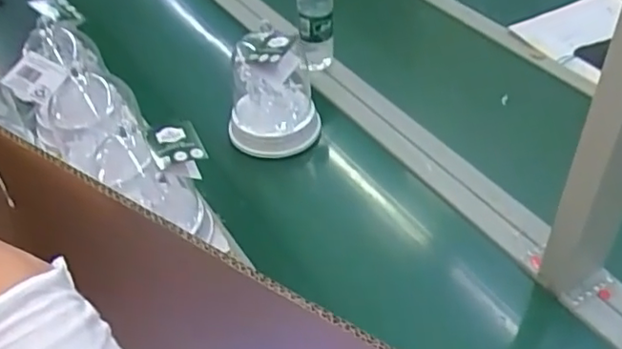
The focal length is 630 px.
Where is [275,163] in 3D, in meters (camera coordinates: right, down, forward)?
(-0.060, -0.019, 1.062)

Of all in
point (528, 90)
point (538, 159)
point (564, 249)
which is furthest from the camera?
point (538, 159)

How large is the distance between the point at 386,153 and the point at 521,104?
46.3 centimetres

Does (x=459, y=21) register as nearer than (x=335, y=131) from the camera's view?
No

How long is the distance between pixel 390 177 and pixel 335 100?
181mm

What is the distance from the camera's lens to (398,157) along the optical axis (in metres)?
1.015

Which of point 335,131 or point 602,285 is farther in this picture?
point 335,131

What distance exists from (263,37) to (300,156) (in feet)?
0.656

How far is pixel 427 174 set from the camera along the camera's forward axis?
987 mm

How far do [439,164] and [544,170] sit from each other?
560mm

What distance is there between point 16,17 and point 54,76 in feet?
1.328

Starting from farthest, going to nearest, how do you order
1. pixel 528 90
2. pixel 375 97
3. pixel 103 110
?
pixel 528 90 → pixel 375 97 → pixel 103 110

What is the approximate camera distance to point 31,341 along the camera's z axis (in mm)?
278

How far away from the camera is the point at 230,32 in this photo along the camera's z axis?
54.62 inches

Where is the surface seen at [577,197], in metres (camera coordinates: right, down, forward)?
(0.306, 0.027, 0.722)

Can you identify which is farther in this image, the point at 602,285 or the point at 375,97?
the point at 375,97

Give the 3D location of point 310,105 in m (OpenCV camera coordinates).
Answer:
(-0.001, -0.118, 1.071)

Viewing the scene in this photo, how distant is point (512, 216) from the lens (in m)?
0.934

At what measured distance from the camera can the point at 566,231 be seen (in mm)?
761

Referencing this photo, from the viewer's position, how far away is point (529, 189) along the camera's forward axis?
4.913 ft

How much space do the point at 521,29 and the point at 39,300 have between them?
1.267 m

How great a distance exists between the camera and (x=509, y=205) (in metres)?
0.940

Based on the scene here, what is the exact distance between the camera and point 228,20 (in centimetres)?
139.4
